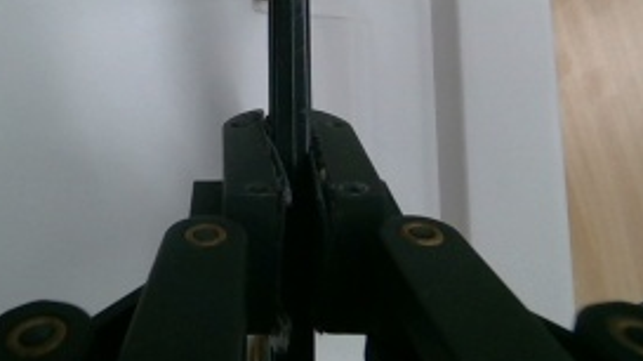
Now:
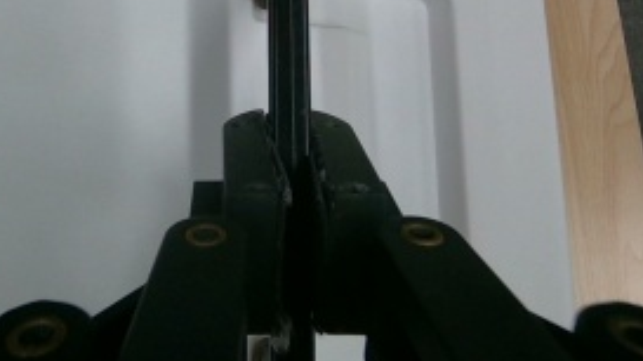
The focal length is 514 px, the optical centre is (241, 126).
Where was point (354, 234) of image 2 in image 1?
on the gripper
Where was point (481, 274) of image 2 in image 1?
on the gripper
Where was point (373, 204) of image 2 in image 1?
on the gripper
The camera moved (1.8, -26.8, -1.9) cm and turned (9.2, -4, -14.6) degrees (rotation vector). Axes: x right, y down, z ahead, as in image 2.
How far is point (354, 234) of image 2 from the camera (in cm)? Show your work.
Same point in image 1: it moves with the camera, so can't triangulate
Depth ≈ 7.8 cm
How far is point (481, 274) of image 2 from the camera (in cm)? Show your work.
Same point in image 1: it moves with the camera, so can't triangulate
Depth ≈ 6.4 cm
